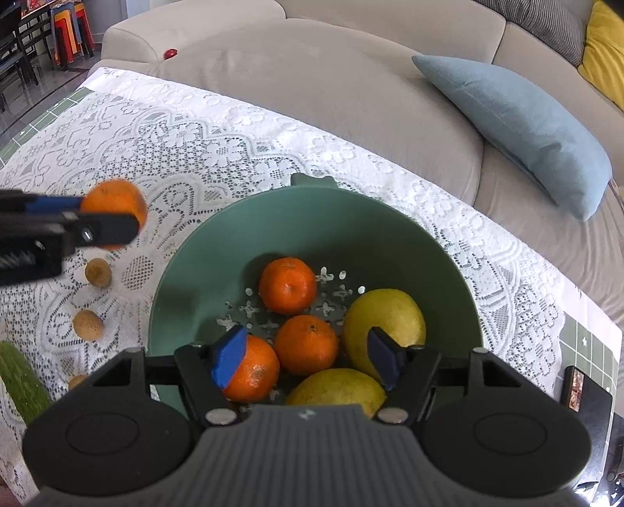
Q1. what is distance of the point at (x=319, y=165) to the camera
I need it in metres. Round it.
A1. 0.33

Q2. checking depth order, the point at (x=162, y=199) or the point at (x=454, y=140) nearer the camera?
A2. point at (x=162, y=199)

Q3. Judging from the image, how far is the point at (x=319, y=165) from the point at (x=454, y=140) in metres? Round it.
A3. 0.27

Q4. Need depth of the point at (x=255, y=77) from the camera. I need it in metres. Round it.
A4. 0.44

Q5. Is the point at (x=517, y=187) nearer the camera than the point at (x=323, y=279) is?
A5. no

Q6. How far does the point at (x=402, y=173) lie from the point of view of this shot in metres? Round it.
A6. 0.35

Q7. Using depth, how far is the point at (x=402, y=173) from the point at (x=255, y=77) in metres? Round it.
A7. 0.32

